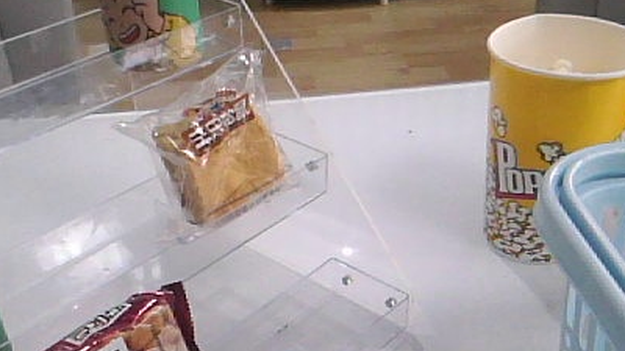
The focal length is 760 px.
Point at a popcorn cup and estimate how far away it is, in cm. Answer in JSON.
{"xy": [544, 124], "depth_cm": 57.0}
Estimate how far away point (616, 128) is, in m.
0.575
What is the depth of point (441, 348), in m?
0.579
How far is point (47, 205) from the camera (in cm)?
76.1
